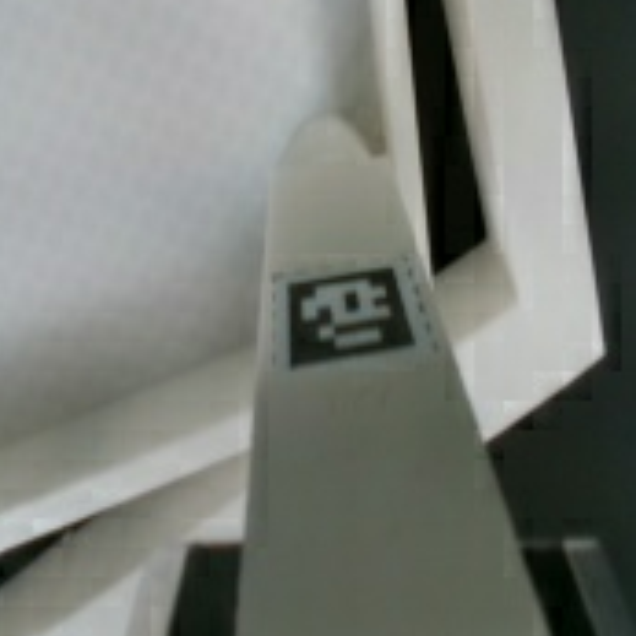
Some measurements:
The distance between the lens and the spot at pixel [23, 137] is 0.173 m.
Measured from the camera, the spot at pixel [623, 343] is 0.194 m away.
Taking depth into account, the spot at pixel [211, 141] and the spot at pixel [23, 137] are 0.054 m apart.
The distance between the camera and the spot at pixel [387, 93] comes out to 0.162 m.
Seen from the camera, the spot at pixel [56, 612] lies at a depth of 0.183 m.
